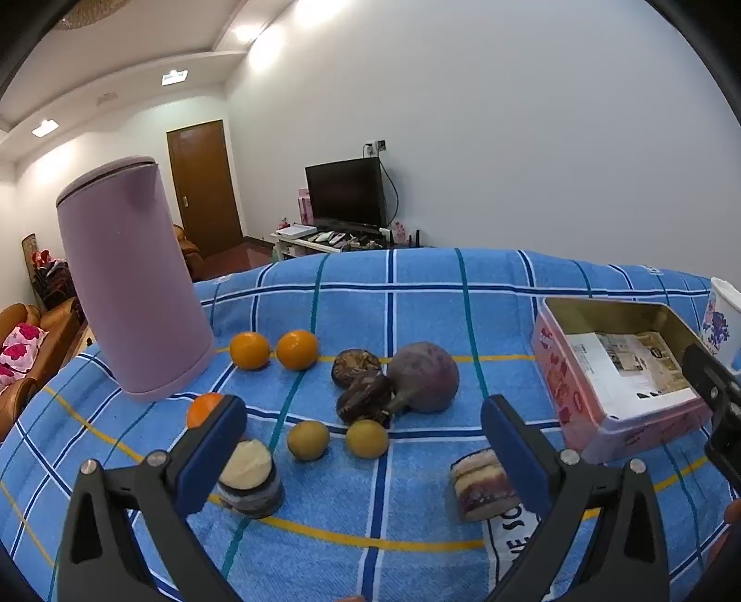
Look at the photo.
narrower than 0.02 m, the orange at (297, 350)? No
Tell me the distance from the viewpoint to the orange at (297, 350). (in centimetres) Looks like 24.3 cm.
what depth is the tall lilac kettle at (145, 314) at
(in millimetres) The depth is 200 mm.
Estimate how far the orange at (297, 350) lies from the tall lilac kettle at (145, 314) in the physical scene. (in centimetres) I get 14.8 cm.
